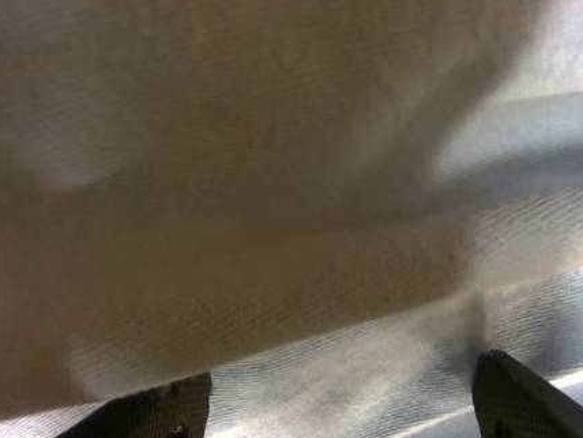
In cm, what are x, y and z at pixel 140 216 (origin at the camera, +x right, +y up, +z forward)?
(-2.4, 0.0, 7.5)

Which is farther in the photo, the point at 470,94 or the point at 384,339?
the point at 384,339

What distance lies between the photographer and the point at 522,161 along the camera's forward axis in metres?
0.074

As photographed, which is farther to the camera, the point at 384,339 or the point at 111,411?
the point at 384,339

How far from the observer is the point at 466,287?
0.261ft

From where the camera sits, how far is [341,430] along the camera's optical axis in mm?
102

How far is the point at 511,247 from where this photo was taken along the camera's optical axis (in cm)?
7.6

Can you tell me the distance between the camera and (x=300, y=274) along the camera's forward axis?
77 mm

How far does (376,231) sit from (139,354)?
4.6 centimetres

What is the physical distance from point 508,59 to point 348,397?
75 mm

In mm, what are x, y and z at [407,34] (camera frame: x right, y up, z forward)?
(17, 26, 61)

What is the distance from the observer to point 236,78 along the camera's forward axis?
0.207 feet

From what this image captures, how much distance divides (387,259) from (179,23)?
4.9 cm

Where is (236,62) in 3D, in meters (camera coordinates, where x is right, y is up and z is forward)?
(-0.007, 0.022, 0.062)

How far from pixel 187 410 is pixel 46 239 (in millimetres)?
40

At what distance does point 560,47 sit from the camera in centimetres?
6.3

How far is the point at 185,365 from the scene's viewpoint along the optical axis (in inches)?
3.14

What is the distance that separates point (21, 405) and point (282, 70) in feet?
0.231

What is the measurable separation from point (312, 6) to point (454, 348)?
0.238 ft

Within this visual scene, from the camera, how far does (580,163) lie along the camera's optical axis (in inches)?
2.95

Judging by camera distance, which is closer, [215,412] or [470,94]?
[470,94]
